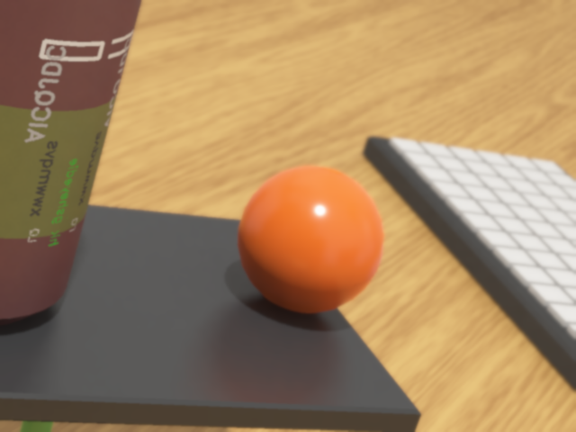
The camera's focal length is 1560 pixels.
closest to lens, the spot at pixel (499, 201) or the spot at pixel (34, 275):
spot at pixel (34, 275)
depth excess of the spot at pixel (328, 40) over the ball near (310, 239) (metres):
0.66
the spot at pixel (513, 94) distance from lens (metres):
1.11
depth of the spot at pixel (354, 198) (metres):
0.44
lens-to-spot at pixel (289, 328) distance (metres):
0.45
sensor-to-spot at pixel (87, 427) distance (metres):
0.54
